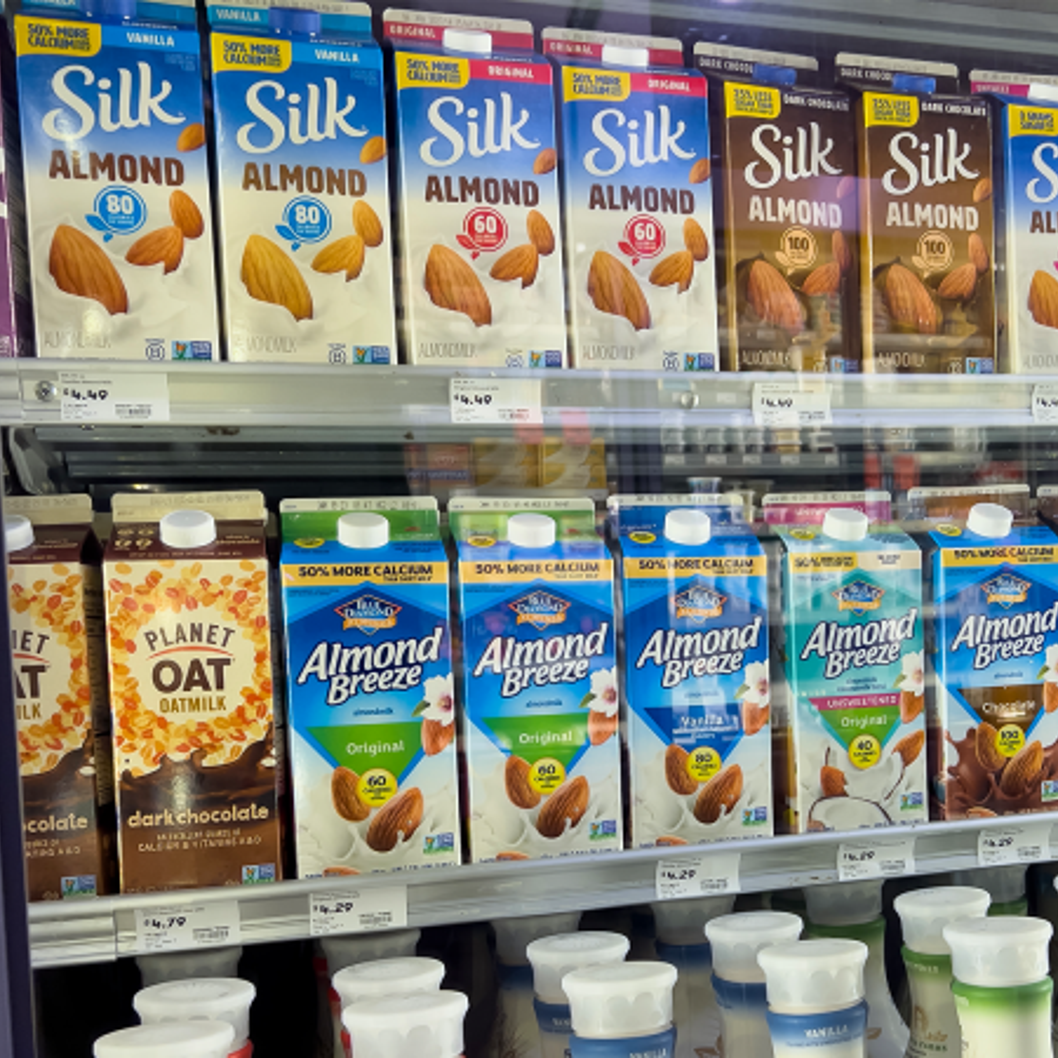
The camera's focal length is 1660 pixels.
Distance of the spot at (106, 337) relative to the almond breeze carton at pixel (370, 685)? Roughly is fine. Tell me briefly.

They're about 27 cm apart.

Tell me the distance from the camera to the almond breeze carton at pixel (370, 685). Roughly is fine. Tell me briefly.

106 cm.

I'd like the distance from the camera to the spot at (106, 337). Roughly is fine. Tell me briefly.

It's roughly 101 cm from the lens.

